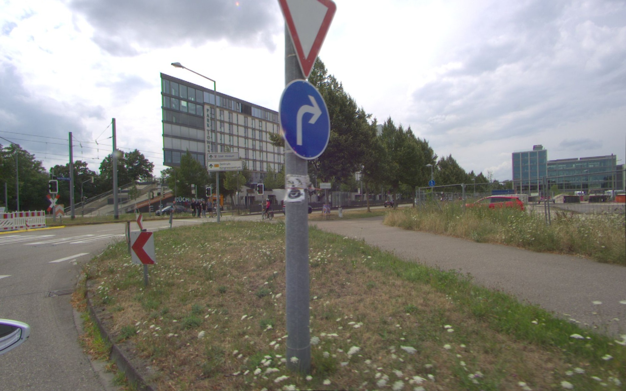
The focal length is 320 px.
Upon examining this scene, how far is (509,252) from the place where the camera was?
8.36 meters

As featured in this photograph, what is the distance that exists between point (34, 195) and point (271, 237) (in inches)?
3309

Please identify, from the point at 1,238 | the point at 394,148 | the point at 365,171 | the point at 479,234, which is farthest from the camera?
the point at 394,148

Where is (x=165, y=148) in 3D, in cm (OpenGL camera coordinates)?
(-3230, 1112, -6995)

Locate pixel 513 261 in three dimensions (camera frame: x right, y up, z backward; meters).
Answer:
(4.58, -1.32, -7.34)

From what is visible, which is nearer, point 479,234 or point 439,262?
point 439,262

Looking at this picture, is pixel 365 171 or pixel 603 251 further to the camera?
pixel 365 171

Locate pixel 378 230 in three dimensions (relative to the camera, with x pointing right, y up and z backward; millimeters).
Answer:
(3085, -1355, -15302)

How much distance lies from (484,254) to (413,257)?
181 cm

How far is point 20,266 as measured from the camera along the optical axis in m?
7.63

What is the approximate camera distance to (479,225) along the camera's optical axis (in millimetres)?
11161

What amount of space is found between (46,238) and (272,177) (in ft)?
157

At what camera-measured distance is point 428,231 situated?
13573 mm

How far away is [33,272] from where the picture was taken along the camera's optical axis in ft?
22.8

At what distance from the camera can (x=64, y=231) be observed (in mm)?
17397

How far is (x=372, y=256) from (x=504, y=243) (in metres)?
4.63

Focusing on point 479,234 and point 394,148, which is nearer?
point 479,234

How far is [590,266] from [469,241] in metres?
4.05

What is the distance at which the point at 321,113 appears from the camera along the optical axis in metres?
2.76

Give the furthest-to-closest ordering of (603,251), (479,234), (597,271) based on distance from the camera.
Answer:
(479,234), (603,251), (597,271)

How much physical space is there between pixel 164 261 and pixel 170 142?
70.9 meters

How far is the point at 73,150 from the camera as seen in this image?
32.6m

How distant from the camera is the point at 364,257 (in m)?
7.77
